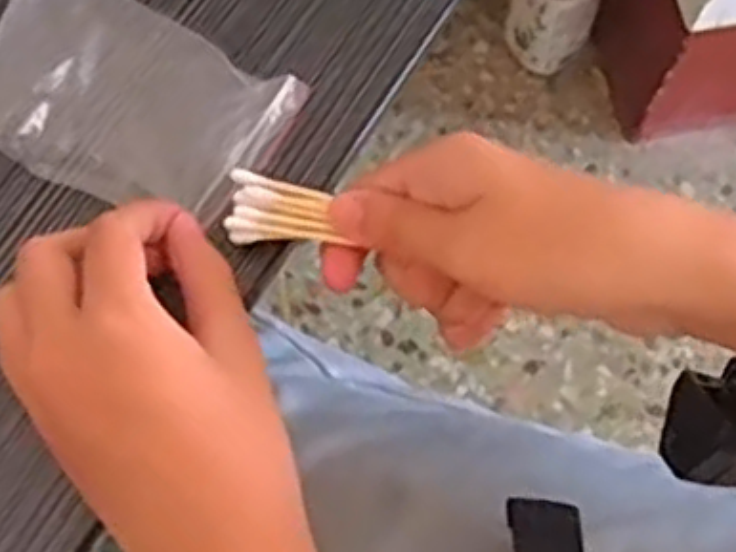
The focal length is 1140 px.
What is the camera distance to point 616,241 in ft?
1.06

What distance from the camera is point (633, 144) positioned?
95.2 cm

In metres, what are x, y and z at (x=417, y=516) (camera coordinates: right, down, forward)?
(0.023, 0.109, 0.520)

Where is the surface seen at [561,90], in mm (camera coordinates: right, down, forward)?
(165, -159, 970)

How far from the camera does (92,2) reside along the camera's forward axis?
1.350 feet

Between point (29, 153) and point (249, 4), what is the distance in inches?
3.96

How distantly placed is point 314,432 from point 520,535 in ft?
0.48

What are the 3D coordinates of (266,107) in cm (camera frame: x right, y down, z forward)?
(-3.5, -5.9, 39.6)

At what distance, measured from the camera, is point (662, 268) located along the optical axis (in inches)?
12.65

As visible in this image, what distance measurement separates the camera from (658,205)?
33.0 cm

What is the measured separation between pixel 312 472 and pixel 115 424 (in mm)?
254

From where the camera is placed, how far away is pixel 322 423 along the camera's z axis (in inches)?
22.74

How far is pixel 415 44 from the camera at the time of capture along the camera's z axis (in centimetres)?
43.6

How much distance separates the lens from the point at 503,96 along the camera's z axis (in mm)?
971

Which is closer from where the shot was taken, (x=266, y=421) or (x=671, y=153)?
(x=266, y=421)

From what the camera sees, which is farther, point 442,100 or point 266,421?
point 442,100

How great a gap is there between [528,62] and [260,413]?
0.69 m

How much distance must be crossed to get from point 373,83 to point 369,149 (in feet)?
1.71

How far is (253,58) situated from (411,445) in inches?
8.34

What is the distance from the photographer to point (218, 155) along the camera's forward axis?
1.290 feet
